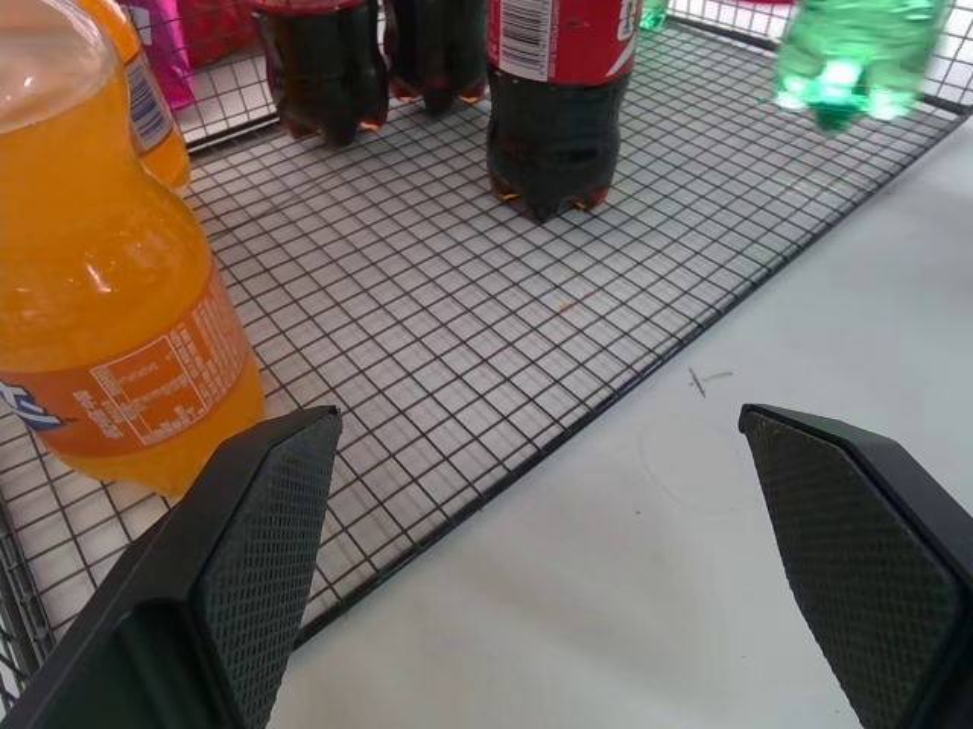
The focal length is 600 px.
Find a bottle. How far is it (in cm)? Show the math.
Position in the image: (326, 64)
Endpoints: (268, 78), (384, 61)
Size in the image = √((384 − 268)² + (78 − 61)²) = 117 px
Real size ≈ 5.9 cm
Depth = focal length × real size / size in the image = 600 × 5.9 / 117 = 30.3 cm
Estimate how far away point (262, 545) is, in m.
0.072
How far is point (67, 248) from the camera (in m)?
0.132
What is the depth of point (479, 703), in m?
0.153
